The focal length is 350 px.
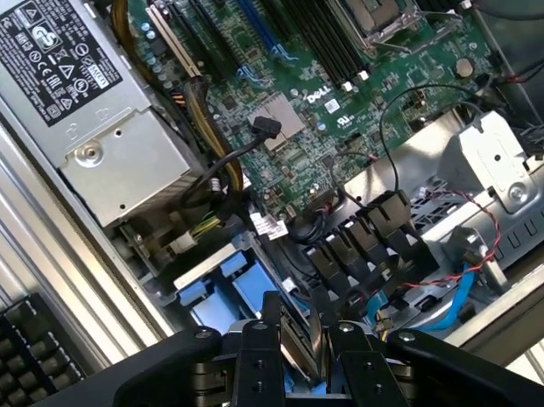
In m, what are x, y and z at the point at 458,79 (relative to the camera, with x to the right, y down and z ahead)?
(0.206, -0.137, 0.380)

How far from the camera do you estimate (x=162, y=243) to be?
268mm

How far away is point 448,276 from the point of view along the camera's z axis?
0.949 ft

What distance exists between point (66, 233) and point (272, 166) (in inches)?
9.07

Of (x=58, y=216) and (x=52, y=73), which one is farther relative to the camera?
(x=58, y=216)

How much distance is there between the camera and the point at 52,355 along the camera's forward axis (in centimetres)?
33.2

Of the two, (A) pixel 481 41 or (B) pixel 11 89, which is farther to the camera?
(A) pixel 481 41

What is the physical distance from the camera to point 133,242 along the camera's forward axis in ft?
0.740

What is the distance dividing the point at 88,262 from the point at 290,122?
25.9cm

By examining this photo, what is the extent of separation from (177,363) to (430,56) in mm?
403

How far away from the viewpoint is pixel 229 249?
221 mm

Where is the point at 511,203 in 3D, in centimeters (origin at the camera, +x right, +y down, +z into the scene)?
(21.1, 0.0, 30.3)

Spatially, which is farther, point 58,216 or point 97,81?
point 58,216

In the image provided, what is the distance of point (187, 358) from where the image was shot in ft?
0.304

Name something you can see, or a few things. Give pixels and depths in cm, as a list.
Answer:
- power supply (69, 77): 19.6 cm
- disk (298, 338): 23.2 cm

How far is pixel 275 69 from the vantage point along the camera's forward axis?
1.173 ft

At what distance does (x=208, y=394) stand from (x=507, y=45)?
0.440 m

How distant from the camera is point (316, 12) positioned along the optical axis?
356mm
